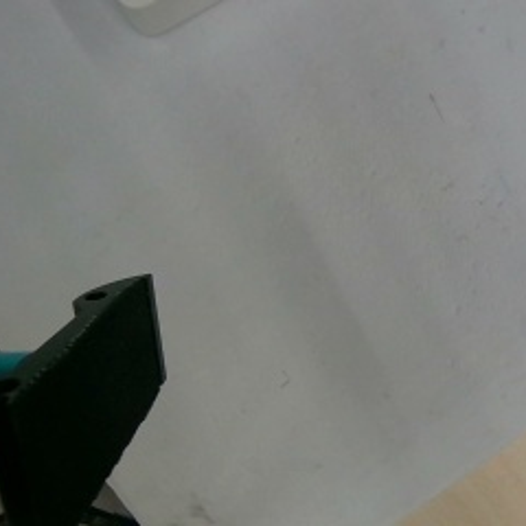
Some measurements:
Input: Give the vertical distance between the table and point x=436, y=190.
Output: ~0.0 centimeters.
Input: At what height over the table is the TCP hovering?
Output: ~12.4 centimeters.
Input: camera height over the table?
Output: ~23.3 centimeters.
